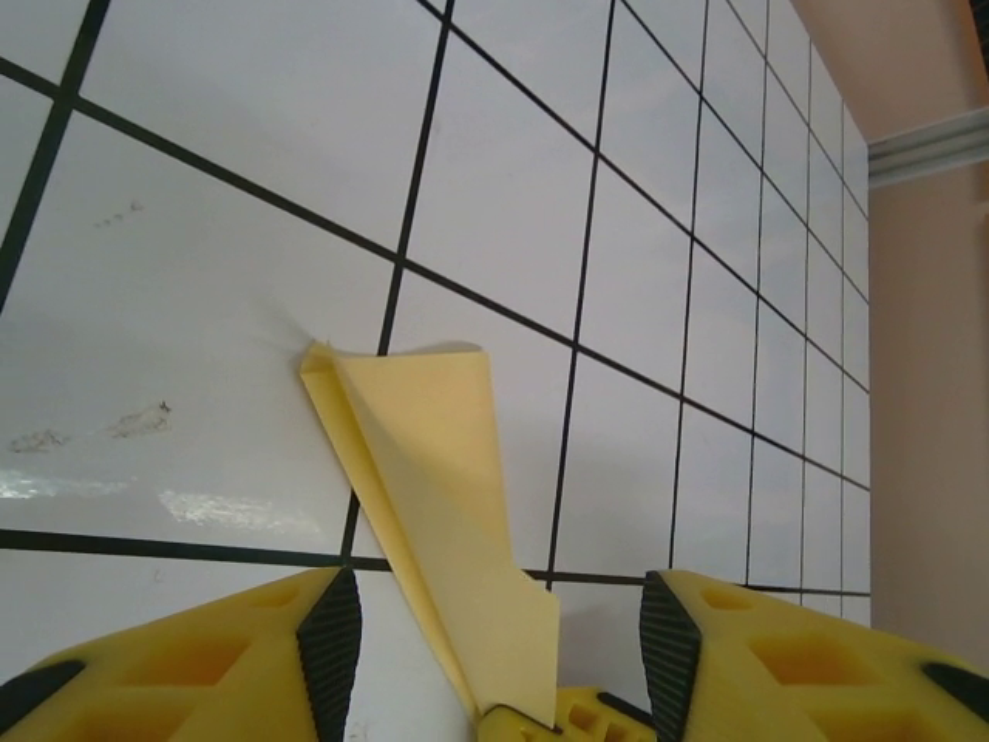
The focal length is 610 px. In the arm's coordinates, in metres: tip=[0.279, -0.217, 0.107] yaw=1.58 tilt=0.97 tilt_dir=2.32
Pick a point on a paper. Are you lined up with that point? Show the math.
Paper: at (441, 479)
Where the gripper would land if lowered vertically: (225, 535)
Gap right in the picture ≈ 0.075 m
Gap up in the picture ≈ 0.012 m
Picture right, in the arm's axes = (cos(yaw), sin(yaw)) = (cos(1.58), sin(1.58)) = (-0.009, 1.000)
Picture up, in the arm's axes = (-sin(yaw), cos(yaw)) = (-1.000, -0.009)
Move = gap right × picture right + gap up × picture up = 0.075 × (-0.009, 1.000) + 0.012 × (-1.000, -0.009) = (-0.013, 0.075) m
Goal = tip + move = (0.279, -0.217) + (-0.013, 0.075) = (0.266, -0.142) m
Length of the move = √((-0.013)² + 0.075²) = 0.076 m
Lined up (within 0.02 m)? 0.076 ≥ 0.02, so no
